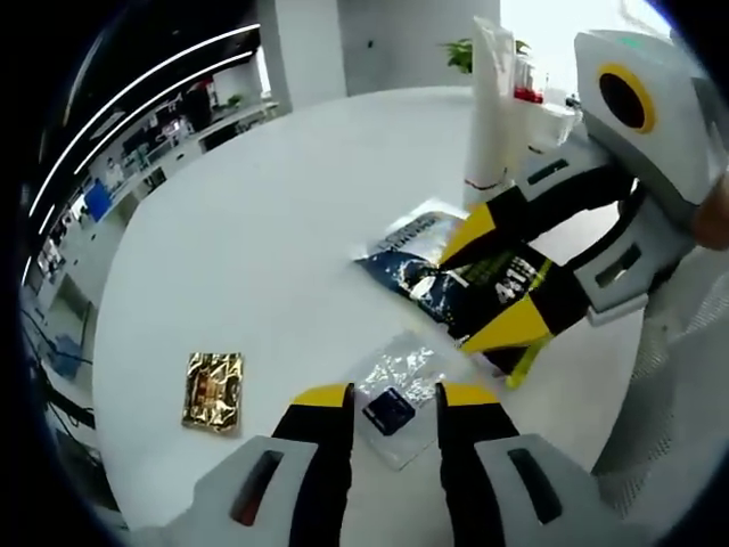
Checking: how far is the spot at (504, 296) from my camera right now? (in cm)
15.9cm
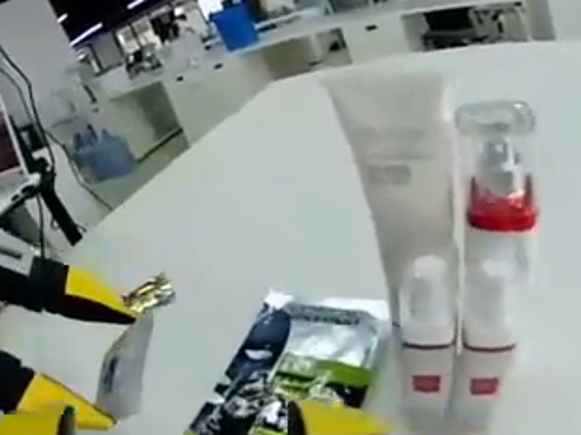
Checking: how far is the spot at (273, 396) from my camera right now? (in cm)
25.9cm
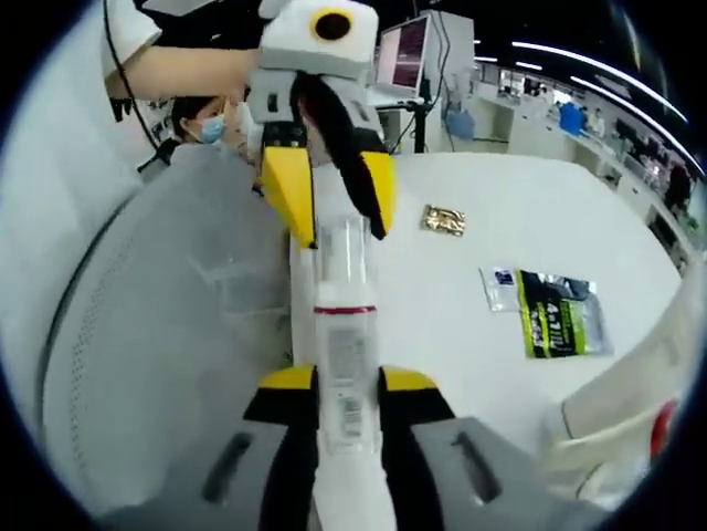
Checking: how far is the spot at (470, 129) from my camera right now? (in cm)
253.4cm
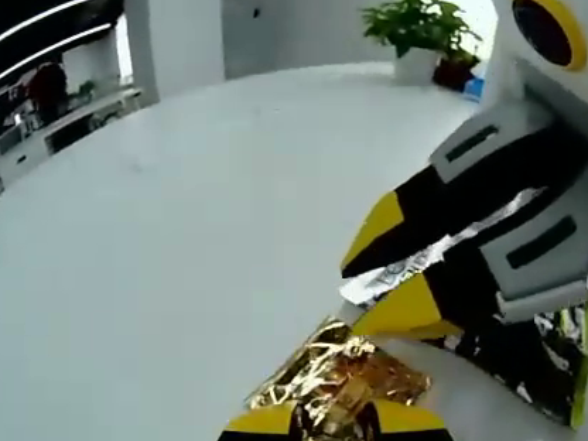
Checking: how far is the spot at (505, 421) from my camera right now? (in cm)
8.9cm
